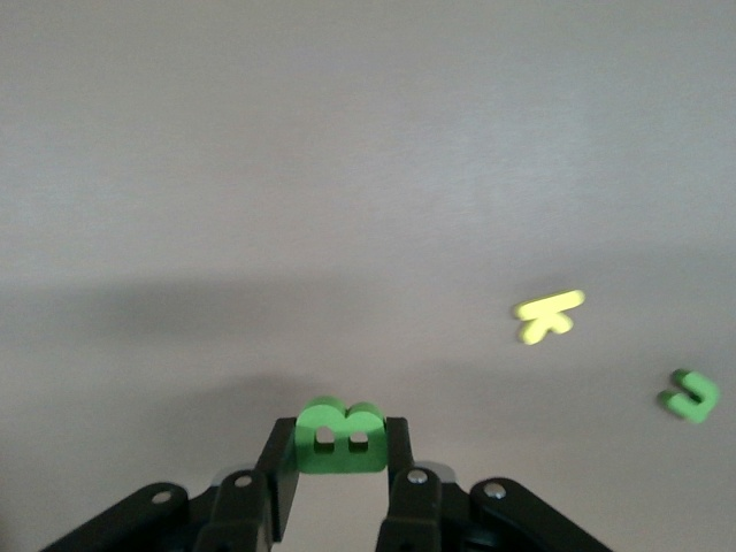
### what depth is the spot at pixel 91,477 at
~23.2cm

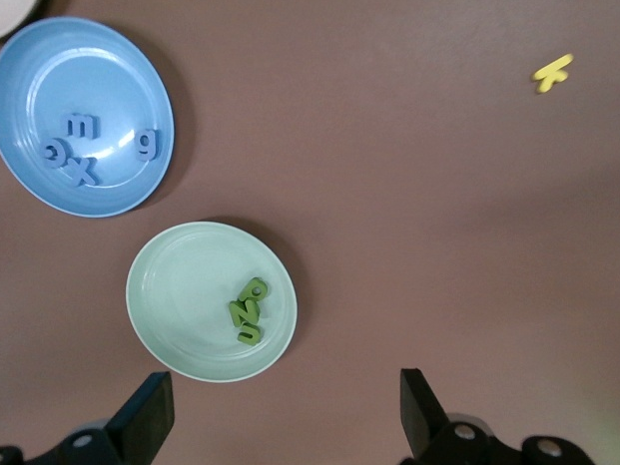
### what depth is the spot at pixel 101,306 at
~47.9cm

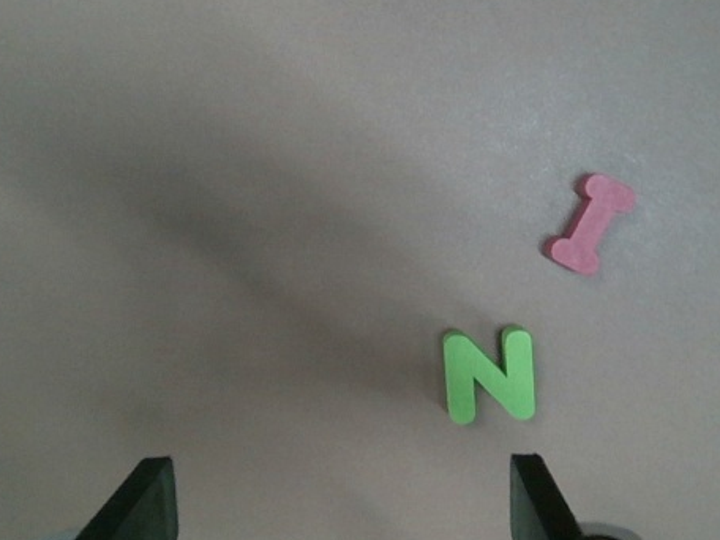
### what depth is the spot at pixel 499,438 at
~21.5cm

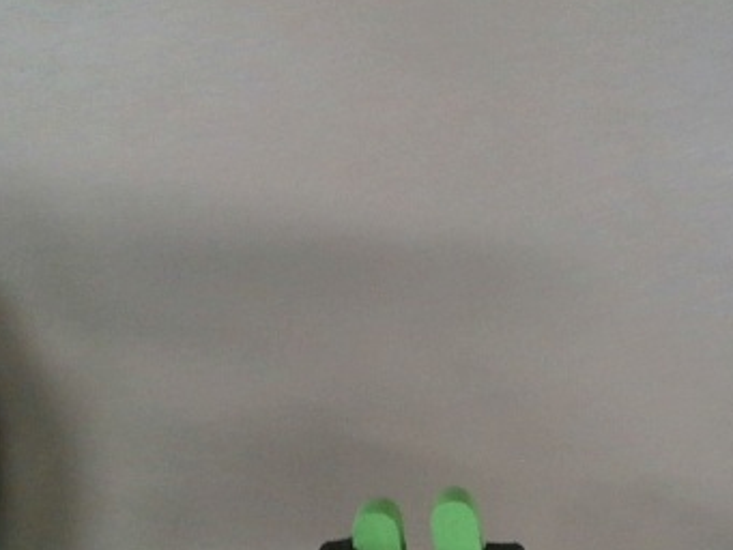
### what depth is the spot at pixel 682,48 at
~21.7cm

